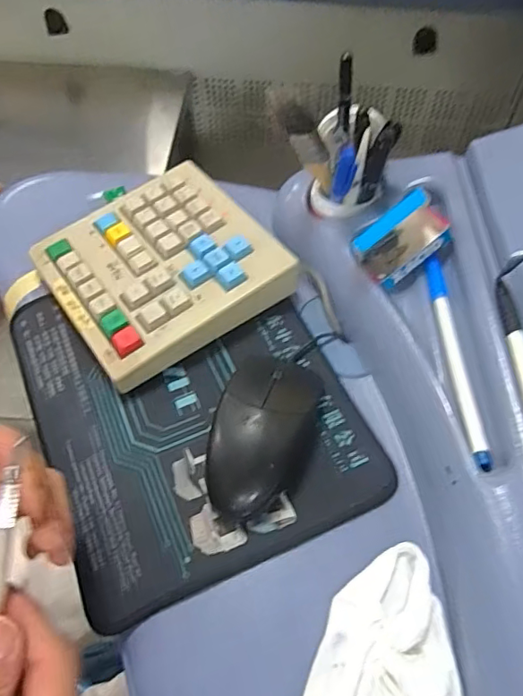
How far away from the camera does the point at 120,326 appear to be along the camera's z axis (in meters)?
0.366

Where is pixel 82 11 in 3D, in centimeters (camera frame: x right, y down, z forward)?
(-25.5, -48.2, 75.3)

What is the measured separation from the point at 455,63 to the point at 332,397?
2.111ft

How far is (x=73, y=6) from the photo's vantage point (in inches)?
29.42

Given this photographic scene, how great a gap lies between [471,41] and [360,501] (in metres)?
0.703

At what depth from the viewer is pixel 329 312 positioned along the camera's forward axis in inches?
16.14

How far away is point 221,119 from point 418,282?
2.101ft

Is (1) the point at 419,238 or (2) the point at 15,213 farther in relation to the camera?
(2) the point at 15,213

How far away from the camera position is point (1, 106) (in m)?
0.786

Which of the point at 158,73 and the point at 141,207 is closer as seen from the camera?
the point at 141,207

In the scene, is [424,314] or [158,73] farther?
[158,73]

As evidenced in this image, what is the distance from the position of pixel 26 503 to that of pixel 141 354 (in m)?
0.147

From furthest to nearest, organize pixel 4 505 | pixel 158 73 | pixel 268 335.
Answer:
1. pixel 158 73
2. pixel 268 335
3. pixel 4 505

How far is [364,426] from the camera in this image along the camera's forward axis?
35.3cm

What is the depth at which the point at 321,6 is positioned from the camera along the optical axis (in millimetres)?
722

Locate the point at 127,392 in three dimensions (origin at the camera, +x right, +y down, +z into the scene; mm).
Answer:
(-93, 31, 367)

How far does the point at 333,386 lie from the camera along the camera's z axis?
1.209ft

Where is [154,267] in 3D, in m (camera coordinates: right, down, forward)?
(-0.081, -0.061, 0.397)

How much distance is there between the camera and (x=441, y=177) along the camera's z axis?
0.391m

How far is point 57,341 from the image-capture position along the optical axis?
39.7 cm

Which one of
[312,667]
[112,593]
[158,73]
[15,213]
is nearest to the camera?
[312,667]

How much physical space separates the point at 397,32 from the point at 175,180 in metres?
0.506

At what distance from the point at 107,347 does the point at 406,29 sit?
0.659m
